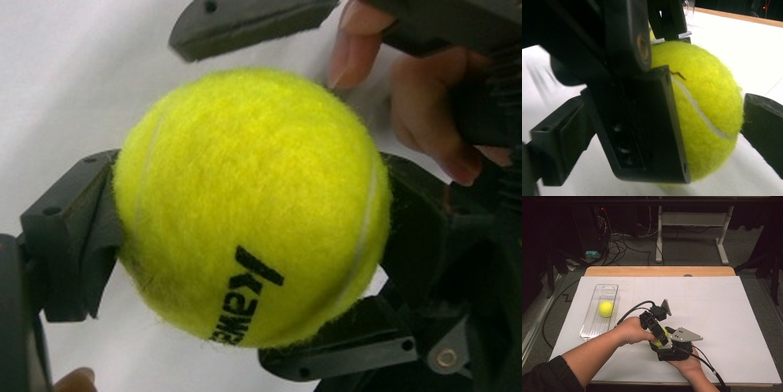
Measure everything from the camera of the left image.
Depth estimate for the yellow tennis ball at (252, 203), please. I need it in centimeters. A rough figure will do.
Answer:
6 cm
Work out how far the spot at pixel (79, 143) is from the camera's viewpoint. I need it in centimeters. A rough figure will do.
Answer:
14 cm
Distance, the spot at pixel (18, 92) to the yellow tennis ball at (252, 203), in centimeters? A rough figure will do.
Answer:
12 cm
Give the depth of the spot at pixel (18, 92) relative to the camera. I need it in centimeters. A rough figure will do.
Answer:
12 cm
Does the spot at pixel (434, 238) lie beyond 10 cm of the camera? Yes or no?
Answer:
No
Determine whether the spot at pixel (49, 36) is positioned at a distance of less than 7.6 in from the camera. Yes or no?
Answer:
Yes
